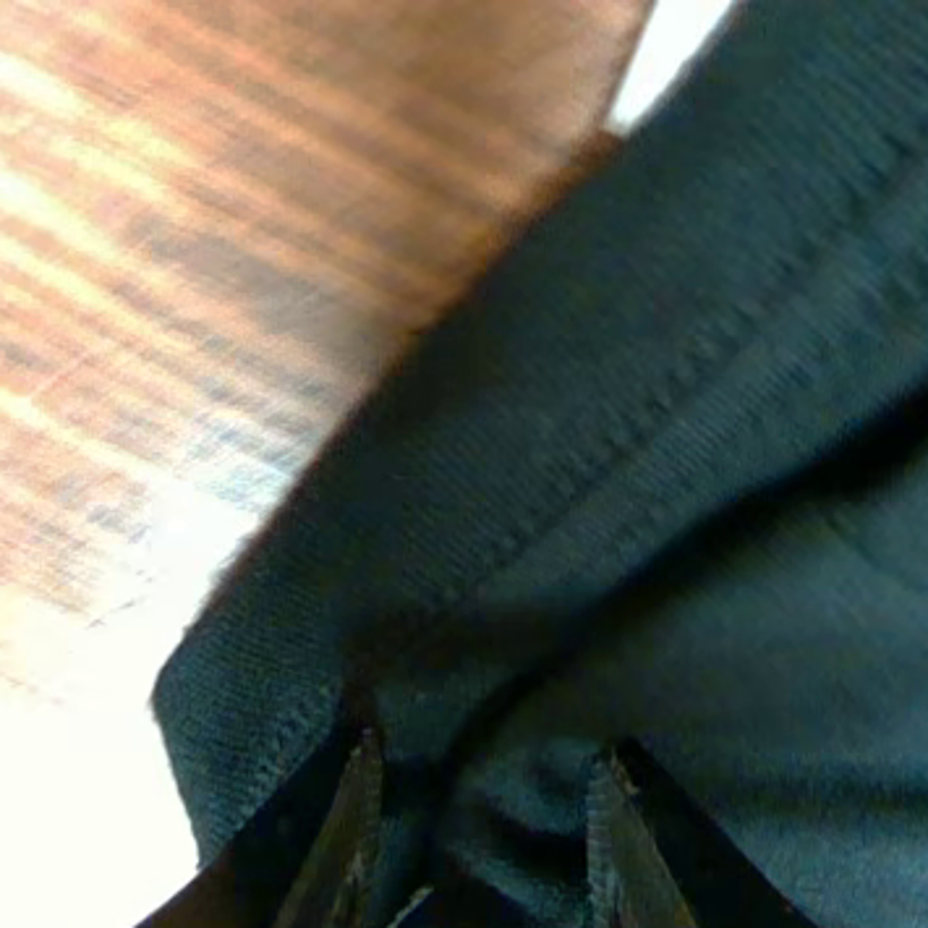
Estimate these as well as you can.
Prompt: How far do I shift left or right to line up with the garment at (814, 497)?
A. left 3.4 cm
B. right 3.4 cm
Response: B

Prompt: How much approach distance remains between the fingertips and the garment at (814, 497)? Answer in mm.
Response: 5 mm

